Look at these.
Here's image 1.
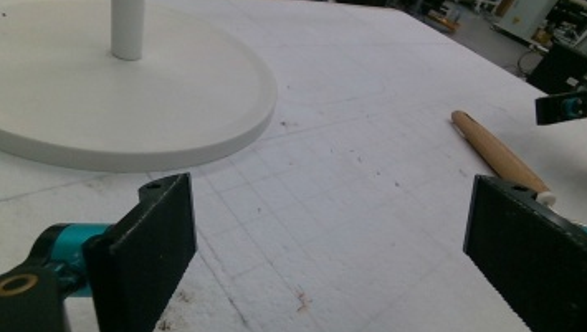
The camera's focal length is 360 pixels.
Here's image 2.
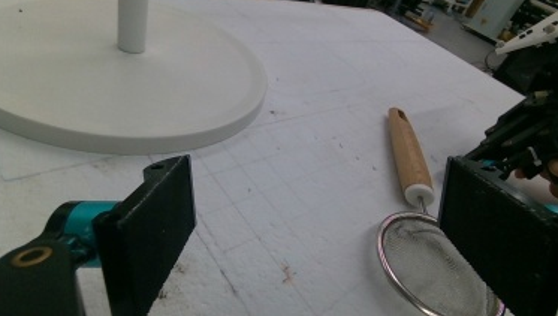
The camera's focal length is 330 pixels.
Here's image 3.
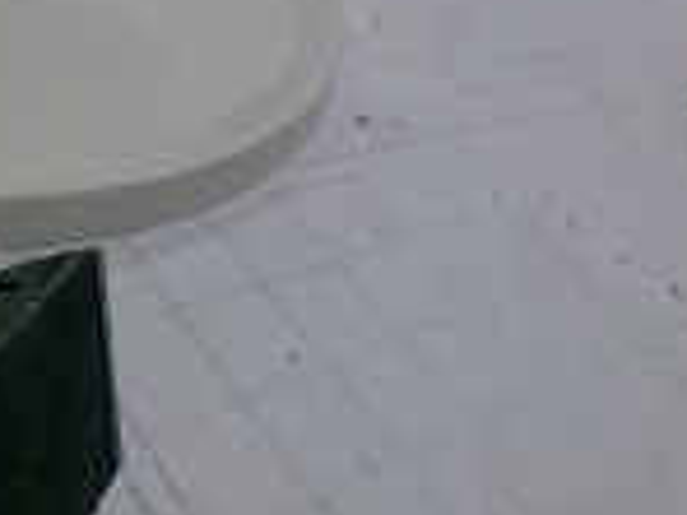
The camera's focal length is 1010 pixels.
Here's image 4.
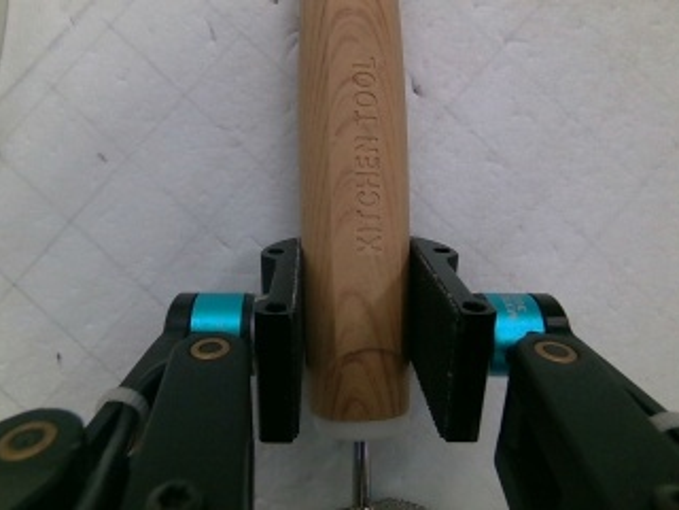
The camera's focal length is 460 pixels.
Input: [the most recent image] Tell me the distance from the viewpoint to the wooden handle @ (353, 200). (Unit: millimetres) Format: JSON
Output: {"value_mm": 81}
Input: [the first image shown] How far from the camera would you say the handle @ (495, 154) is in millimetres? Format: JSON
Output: {"value_mm": 296}
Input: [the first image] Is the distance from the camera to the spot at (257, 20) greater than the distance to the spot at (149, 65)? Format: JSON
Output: {"value": true}
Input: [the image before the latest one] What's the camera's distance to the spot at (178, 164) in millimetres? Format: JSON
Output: {"value_mm": 209}
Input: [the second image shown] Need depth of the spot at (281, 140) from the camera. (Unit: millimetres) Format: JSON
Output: {"value_mm": 235}
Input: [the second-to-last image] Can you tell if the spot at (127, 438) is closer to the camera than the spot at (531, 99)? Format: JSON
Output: {"value": true}
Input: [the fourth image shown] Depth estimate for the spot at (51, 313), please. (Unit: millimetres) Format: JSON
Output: {"value_mm": 102}
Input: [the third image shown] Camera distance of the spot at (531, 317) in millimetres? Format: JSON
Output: {"value_mm": 221}
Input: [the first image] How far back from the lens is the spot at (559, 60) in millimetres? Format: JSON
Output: {"value_mm": 2774}
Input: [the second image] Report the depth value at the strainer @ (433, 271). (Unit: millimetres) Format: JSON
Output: {"value_mm": 184}
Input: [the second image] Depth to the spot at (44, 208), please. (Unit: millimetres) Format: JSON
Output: {"value_mm": 144}
